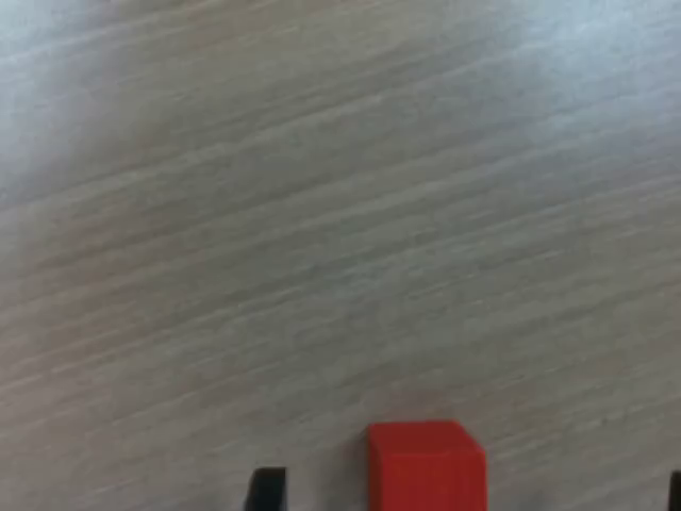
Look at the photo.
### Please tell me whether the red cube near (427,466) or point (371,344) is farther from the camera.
point (371,344)

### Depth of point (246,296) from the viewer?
~0.172 m

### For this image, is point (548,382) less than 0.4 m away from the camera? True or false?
true

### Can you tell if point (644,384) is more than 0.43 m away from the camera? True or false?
false

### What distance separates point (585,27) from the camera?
~0.178 m

